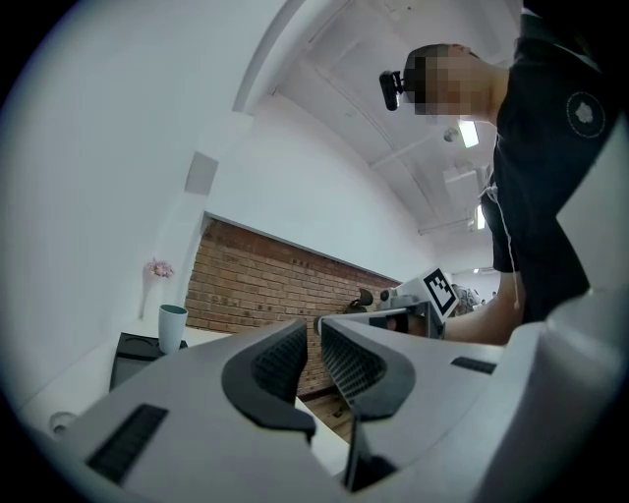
Behind point (x=329, y=160), at a greater camera distance, sits point (x=401, y=270), by 0.71m.
Weighing point (x=315, y=271) against point (x=202, y=350) for camera distance, the nearer is point (x=202, y=350).
Measured from the camera, point (x=407, y=154) sits behind point (x=197, y=156) by 1.25m.
Point (x=329, y=160) and point (x=315, y=271) are 1.16m apart.
Point (x=314, y=190) lies at roughly 1.23m from the camera.
The estimated distance from point (x=401, y=270) to point (x=202, y=350) is 2.54m.
The direct distance between point (x=314, y=190) and point (x=407, y=154) works out to 1.77m.
